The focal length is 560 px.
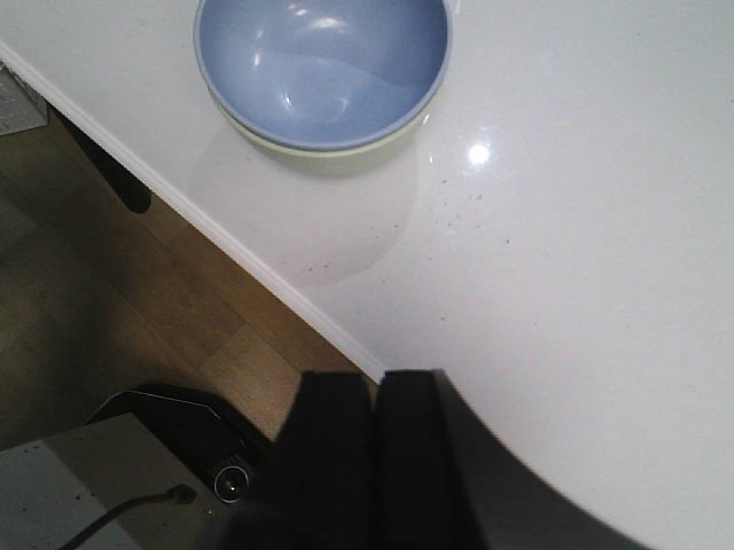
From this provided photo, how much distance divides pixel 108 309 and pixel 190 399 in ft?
1.08

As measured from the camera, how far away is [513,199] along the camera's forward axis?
35.0 cm

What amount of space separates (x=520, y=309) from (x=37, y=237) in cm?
131.7

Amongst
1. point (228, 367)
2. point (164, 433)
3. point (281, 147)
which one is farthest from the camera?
point (228, 367)

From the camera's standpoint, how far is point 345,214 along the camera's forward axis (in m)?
0.35

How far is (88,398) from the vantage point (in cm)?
117.8

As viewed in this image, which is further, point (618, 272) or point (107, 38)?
point (107, 38)

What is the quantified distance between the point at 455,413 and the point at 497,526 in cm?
2.7

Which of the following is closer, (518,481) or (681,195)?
(518,481)

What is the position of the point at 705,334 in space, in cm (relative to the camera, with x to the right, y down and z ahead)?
(19.0, 4.0, 31.6)

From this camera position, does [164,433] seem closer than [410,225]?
No

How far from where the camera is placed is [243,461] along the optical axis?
99.8cm

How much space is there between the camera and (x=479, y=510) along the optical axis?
7.4 centimetres

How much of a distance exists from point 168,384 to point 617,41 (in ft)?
3.46

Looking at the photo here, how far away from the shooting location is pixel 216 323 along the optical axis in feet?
4.05

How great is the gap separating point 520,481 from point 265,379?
115.1cm

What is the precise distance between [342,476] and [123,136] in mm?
344

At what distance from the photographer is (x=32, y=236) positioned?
132.8 centimetres

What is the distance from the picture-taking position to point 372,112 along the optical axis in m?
0.35

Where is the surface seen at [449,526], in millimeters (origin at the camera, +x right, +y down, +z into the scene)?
(11, 35, 76)

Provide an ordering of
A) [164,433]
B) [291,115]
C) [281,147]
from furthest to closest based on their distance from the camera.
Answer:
[164,433]
[291,115]
[281,147]

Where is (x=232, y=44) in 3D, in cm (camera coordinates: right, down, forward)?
(-7.6, -12.7, 33.1)

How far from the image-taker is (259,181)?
1.168ft
